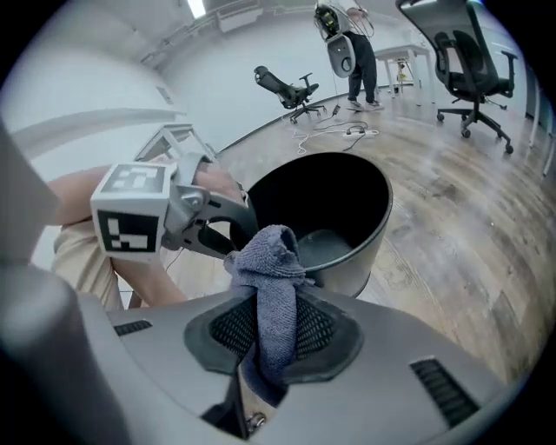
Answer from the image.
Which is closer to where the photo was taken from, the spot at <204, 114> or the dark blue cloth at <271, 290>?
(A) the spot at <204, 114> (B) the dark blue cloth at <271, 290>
B

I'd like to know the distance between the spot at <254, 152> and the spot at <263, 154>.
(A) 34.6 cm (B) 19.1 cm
A

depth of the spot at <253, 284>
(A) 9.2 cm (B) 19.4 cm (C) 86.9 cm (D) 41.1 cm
A

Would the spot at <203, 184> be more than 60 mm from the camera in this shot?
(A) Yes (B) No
A

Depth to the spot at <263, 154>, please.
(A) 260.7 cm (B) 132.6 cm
B

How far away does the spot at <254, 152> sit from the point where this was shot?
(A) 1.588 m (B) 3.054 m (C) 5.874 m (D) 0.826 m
A

